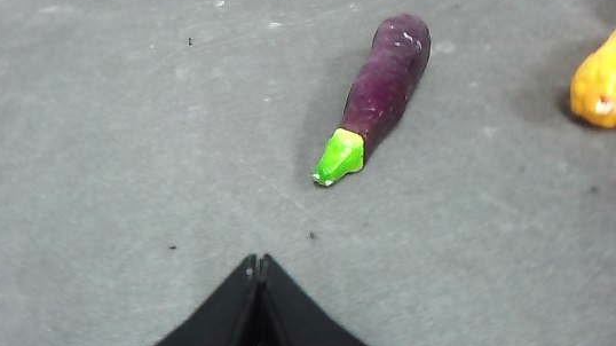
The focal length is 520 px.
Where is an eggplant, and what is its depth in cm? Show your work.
Position in the image: (378, 93)
Edges: (349, 92), (401, 115)
Size in pixels = √((401 − 349)² + (115 − 92)²) = 57 px
Physical size ≈ 3.6 cm
Distance = focal length × physical size / size in pixels = 520 × 3.6 / 57 = 32.8 cm
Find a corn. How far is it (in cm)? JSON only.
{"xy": [595, 87], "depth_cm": 29.5}
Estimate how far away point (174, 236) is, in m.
0.280
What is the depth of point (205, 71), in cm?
42.3
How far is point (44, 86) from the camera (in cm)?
43.4
